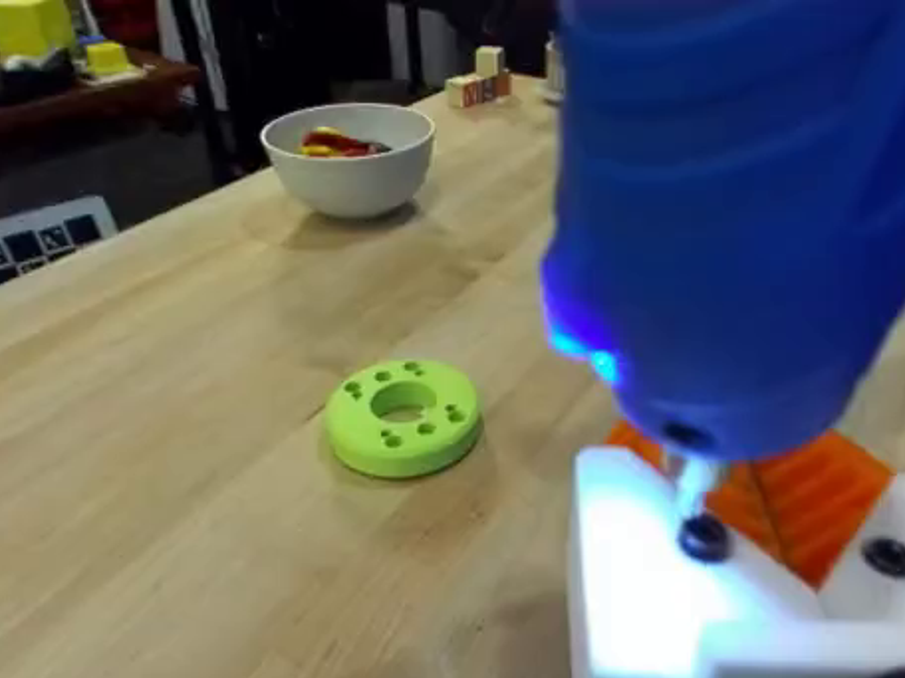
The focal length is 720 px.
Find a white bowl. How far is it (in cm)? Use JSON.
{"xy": [360, 187], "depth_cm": 60.6}
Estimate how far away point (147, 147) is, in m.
3.252
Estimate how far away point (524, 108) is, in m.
0.949
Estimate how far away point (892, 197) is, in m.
0.068
